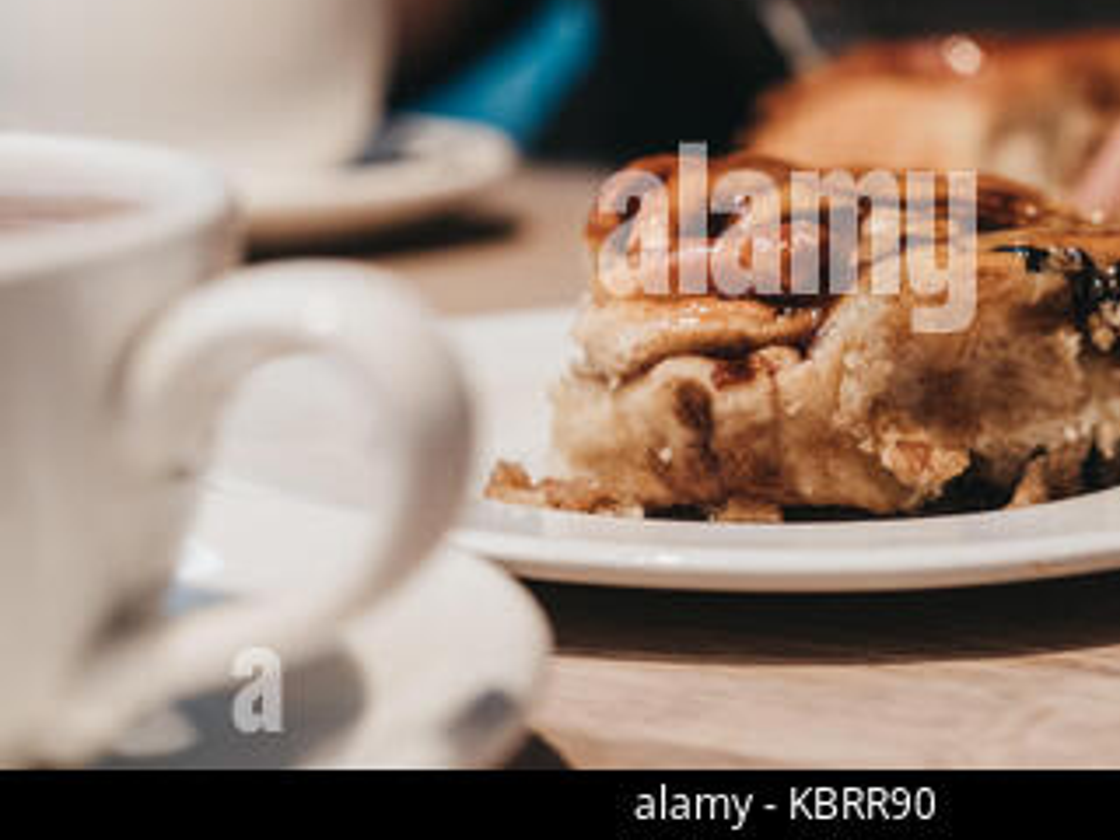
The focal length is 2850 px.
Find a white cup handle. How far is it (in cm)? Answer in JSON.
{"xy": [183, 442], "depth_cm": 35.5}
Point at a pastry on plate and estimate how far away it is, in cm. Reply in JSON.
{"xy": [866, 351], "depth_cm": 43.0}
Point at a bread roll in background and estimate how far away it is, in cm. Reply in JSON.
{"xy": [964, 103], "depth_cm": 70.3}
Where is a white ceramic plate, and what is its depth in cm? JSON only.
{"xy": [799, 554], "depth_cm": 39.6}
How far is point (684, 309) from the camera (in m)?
0.438
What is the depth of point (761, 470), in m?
0.430
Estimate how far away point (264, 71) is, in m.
0.683
